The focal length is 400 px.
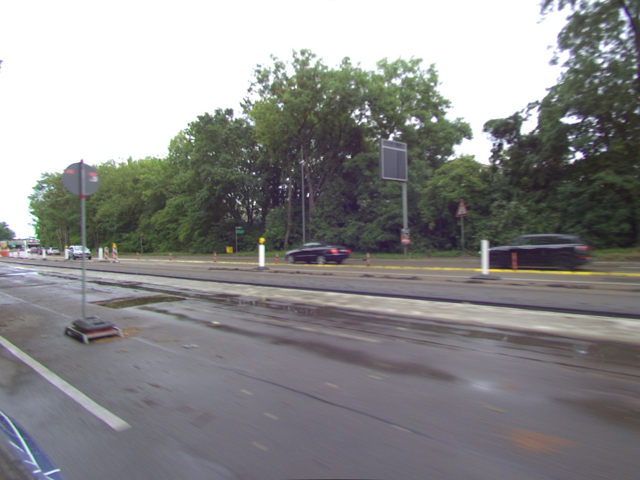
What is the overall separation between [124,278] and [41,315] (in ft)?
36.5

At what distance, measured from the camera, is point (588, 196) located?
20.2 meters

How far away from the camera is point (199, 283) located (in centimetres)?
1549

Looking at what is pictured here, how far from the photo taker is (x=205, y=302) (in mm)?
10415

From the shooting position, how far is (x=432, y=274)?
596 inches

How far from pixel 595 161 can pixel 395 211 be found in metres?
13.3

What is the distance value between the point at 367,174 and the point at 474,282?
1945 centimetres

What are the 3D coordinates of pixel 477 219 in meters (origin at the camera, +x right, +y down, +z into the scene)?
(9.78, -1.28, 24.49)

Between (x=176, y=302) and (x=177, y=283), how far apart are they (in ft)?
19.3

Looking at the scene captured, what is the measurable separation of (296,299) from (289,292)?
113cm

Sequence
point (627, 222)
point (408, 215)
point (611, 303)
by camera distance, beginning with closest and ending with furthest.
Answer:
point (611, 303), point (627, 222), point (408, 215)

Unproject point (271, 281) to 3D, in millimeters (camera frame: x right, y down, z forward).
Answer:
(-1733, 1441, 14472)

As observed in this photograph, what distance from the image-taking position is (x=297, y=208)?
39.9 metres

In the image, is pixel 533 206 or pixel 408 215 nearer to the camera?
pixel 533 206

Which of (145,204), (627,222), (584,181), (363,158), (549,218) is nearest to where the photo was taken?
(627,222)

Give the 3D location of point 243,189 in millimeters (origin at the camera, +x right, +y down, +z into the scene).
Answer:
(-7448, -4800, 39193)

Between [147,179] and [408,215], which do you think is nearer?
[408,215]

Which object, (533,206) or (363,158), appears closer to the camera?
(533,206)

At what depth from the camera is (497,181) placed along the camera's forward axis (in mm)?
25566

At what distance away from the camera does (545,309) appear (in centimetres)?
757

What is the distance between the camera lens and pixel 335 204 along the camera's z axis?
33.3 meters

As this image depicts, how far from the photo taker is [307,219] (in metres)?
39.4

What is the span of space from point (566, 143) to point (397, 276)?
15314 millimetres
